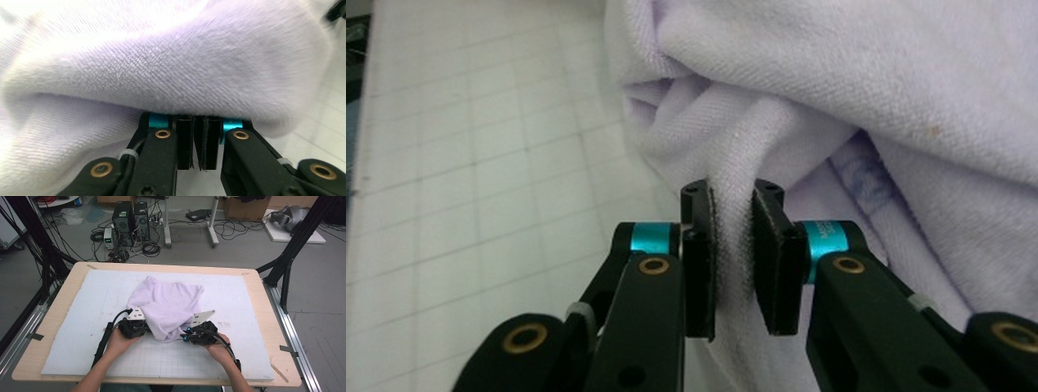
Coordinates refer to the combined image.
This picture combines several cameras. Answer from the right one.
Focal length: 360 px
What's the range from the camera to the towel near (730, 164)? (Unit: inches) Close to 3.9 inches.
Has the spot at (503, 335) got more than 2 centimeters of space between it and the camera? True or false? True.
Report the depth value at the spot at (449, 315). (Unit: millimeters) Depth: 127 millimeters.
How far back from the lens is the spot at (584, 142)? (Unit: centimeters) It's roughly 15.9 centimeters from the lens.
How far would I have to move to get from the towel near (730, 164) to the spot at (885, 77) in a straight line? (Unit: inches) Around 1.8 inches.
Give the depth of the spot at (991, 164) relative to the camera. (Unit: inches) Estimated at 3.5 inches.
